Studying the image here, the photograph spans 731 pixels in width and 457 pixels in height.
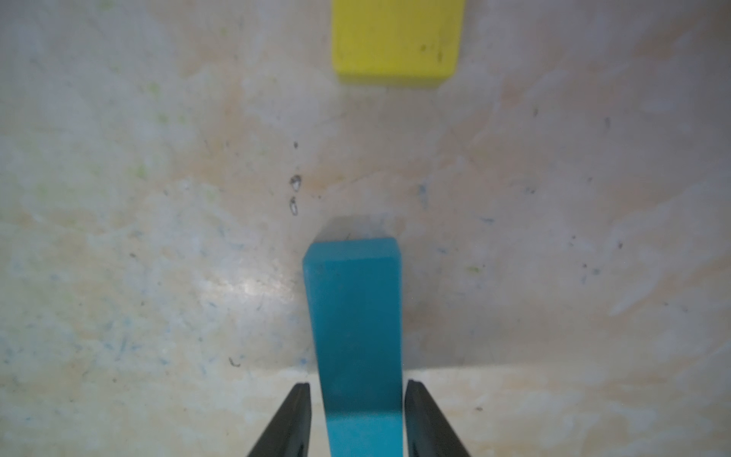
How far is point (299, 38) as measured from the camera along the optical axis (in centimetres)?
6.6

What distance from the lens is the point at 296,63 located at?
0.222 ft

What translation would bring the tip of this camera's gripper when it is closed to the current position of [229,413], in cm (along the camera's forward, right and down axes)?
(1.5, -5.7, 1.8)

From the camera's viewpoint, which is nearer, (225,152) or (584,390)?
(225,152)

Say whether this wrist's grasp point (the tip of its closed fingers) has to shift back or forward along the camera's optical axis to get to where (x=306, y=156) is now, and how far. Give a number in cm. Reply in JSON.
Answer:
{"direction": "back", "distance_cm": 2.0}

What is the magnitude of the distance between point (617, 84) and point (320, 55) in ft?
0.264

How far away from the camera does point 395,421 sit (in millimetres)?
86

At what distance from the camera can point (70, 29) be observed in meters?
0.065

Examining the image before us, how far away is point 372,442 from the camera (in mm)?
89

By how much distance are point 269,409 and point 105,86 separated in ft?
0.384

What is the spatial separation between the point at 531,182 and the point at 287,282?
0.084 meters

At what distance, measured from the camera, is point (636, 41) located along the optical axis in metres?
0.066

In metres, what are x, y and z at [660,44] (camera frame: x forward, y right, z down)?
(0.066, 0.077, -0.048)

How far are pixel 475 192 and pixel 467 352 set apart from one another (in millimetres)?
58

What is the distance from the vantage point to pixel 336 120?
7.2 centimetres

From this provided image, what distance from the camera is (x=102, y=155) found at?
75 mm

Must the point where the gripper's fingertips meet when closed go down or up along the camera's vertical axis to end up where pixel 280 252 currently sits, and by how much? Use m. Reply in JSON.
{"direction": "up", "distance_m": 0.048}

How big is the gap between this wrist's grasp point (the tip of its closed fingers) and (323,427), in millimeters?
36

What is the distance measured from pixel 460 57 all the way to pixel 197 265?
9.9 cm

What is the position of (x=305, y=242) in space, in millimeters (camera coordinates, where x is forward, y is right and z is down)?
(84, -18, 0)

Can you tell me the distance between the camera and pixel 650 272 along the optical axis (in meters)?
0.088

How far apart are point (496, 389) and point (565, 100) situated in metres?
0.099

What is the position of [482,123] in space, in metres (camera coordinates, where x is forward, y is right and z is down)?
(0.072, 0.035, -0.032)
